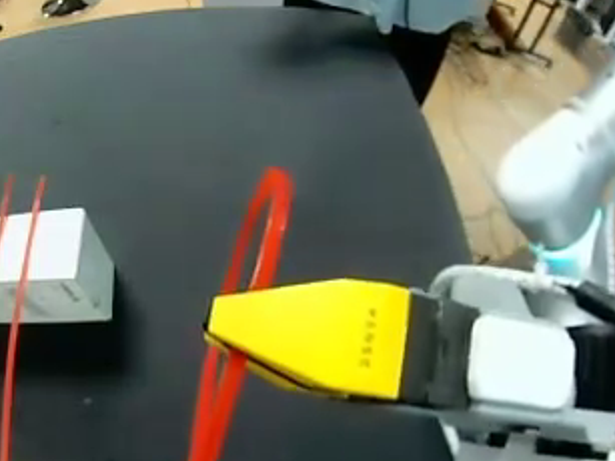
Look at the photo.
Looking at this photo, what's the depth of point <347, 449>? Report lengths in cm. About 35.0 centimeters from the camera.
What's the camera depth reading for point <123, 457>? Report lengths in cm. Somewhere near 30.6 centimeters.
Camera-to-point <357, 339> range? Report lengths in cm. That's 9.7 centimeters.
Point <197, 275> — depth? Report lengths in cm. Somewhere near 40.5 centimeters.
For this image, determine the depth of point <195, 163>. Report lengths in cm. About 47.1 centimeters.
Which is the closer of the two, point <241, 417> or point <453, 257>? Point <241, 417> is in front.
Length of the straight line joining point <347, 449> and point <241, 417>? Report lengths in cm. Best guess: 10.3 centimeters.
